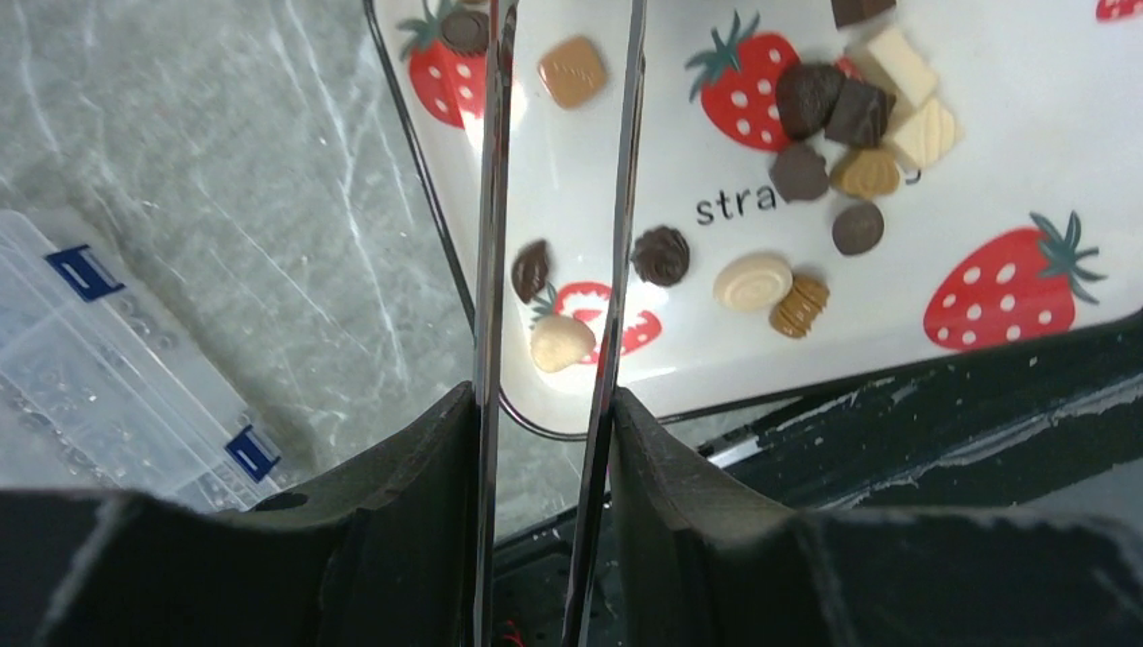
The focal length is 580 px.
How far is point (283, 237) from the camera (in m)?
0.301
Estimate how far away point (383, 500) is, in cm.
7.5
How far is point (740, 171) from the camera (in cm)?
27.8
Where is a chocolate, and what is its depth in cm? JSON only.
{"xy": [661, 256], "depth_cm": 28.5}
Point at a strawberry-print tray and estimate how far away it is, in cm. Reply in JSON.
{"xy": [1006, 259], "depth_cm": 28.8}
